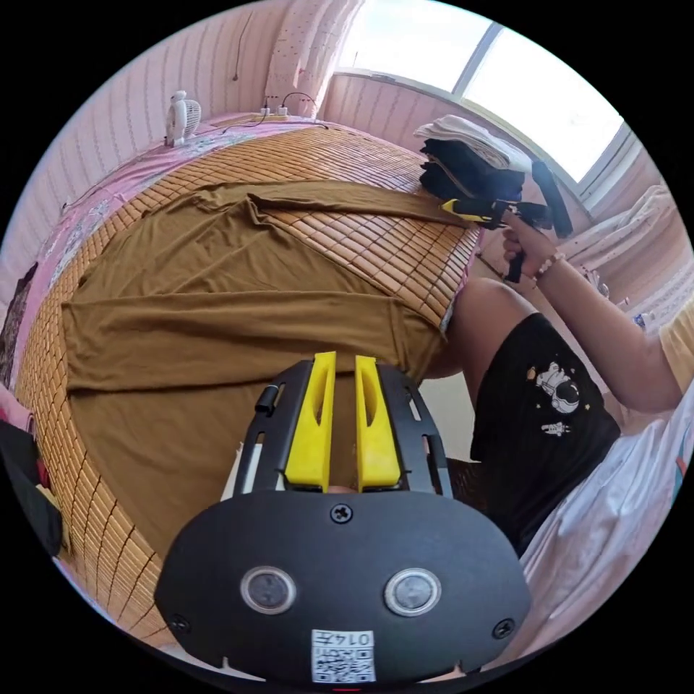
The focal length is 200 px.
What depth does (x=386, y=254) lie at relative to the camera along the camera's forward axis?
28.2 centimetres

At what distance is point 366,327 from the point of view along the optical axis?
223 millimetres

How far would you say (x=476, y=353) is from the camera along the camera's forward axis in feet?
0.890

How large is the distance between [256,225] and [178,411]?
0.259m

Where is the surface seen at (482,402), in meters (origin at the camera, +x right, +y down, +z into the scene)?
(0.185, 0.069, 0.248)

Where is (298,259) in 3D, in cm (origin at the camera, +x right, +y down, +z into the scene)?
(-6.7, -11.9, 23.9)

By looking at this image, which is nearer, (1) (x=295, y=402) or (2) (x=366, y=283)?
(1) (x=295, y=402)

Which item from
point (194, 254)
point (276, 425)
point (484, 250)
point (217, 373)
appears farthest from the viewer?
point (484, 250)

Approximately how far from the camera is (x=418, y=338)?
241 mm

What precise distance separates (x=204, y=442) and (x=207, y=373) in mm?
68

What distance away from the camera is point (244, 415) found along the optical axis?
0.559ft

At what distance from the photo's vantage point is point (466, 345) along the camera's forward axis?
0.290 meters

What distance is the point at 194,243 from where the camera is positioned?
0.222 metres

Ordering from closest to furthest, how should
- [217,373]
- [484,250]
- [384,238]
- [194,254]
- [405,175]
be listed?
[217,373], [194,254], [384,238], [405,175], [484,250]

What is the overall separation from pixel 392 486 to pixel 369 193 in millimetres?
467

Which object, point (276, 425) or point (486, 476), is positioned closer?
point (276, 425)

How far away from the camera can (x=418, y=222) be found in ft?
1.122

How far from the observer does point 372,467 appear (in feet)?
0.207

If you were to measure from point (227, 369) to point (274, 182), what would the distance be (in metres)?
0.374

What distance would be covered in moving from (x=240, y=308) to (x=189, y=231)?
7.91 inches

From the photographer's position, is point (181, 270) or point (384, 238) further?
point (384, 238)

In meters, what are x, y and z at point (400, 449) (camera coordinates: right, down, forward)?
(0.018, 0.035, 0.068)

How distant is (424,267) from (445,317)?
0.088 meters
